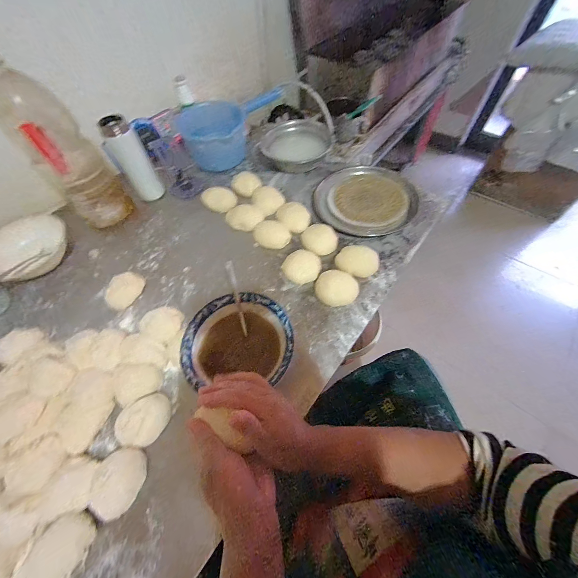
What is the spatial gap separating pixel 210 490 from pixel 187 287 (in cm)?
35.6

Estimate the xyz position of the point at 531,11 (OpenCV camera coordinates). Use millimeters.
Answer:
(1201, -1377, 1284)

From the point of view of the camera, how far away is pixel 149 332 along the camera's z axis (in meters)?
0.447

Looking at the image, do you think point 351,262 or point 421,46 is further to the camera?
point 421,46

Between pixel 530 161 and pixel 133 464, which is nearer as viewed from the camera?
pixel 133 464

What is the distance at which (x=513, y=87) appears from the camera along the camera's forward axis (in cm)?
135.0

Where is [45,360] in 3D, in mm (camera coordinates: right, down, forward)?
(-402, 118, 428)

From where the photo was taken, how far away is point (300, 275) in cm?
51.5

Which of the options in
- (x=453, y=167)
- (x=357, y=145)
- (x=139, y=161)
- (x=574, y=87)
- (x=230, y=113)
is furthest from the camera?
(x=453, y=167)

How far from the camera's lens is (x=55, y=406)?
391mm

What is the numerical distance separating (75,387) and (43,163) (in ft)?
1.390

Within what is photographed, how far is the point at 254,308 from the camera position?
447 millimetres

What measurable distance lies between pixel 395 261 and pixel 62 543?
659 mm

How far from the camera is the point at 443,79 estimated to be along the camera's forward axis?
1.343m

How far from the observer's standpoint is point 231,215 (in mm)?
606

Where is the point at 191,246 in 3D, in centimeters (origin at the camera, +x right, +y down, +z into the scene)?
(-22.0, -9.5, 58.2)

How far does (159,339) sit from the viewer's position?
44.5 cm

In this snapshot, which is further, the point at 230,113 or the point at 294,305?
the point at 230,113

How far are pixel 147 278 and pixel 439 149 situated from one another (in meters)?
2.069

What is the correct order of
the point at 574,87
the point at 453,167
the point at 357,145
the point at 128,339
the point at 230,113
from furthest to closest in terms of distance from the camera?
the point at 453,167, the point at 574,87, the point at 357,145, the point at 230,113, the point at 128,339

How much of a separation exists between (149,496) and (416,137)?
2.156 m

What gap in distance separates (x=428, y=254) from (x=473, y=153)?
832 mm

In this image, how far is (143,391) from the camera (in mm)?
406
